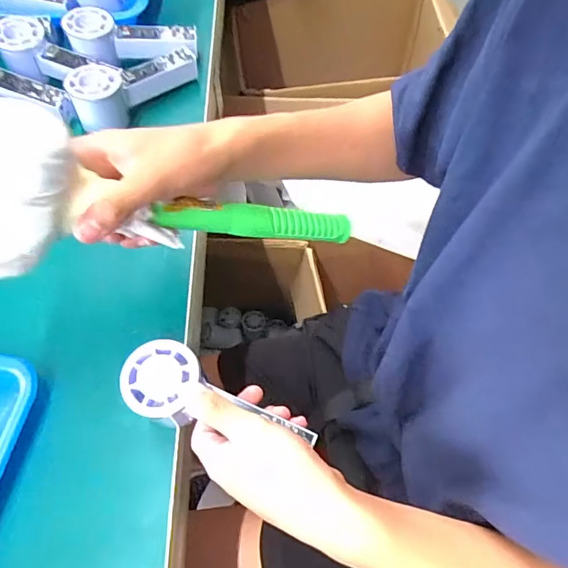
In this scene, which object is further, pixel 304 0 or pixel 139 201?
pixel 304 0

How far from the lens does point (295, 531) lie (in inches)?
11.55

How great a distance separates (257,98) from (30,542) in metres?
0.898

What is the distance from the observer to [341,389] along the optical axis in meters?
0.549

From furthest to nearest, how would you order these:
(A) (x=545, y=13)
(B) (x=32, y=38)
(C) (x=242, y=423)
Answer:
1. (B) (x=32, y=38)
2. (C) (x=242, y=423)
3. (A) (x=545, y=13)

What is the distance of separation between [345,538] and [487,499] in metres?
0.094

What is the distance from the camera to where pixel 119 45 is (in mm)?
548

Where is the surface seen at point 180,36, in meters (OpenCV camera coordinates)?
(-0.127, -0.303, 0.564)

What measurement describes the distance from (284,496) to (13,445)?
22.8 centimetres

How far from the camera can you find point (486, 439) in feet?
0.930

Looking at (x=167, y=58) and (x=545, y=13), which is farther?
(x=167, y=58)

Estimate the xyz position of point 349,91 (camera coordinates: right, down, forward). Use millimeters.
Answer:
(146, -431, 1028)

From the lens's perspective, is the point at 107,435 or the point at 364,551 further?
the point at 107,435

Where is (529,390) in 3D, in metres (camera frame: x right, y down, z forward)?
(0.134, 0.058, 0.250)

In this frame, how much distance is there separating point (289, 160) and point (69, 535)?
341 mm

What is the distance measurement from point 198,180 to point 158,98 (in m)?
0.275

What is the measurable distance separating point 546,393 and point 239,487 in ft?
0.653

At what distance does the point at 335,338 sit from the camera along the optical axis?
596mm

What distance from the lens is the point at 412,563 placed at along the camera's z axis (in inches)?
10.64

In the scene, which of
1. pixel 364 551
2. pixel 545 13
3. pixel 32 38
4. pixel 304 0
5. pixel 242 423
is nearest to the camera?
pixel 545 13

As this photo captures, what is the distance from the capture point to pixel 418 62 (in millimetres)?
1488

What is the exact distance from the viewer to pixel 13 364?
1.258 feet

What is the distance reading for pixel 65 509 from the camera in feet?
1.183
